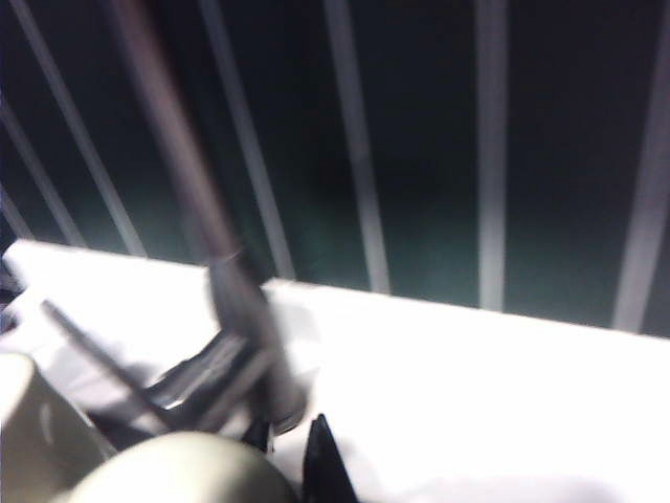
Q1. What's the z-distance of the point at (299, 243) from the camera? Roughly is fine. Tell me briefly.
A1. It's about 14 in away.

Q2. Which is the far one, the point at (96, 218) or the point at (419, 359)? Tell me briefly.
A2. The point at (96, 218) is the farther one.

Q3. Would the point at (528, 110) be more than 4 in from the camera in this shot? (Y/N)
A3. Y

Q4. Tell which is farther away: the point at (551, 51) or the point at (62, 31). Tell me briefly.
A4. The point at (62, 31) is further away.

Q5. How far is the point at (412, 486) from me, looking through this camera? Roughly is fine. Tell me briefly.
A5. Roughly 12 in.

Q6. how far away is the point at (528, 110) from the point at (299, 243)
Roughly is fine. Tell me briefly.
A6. I'd say 7 in.

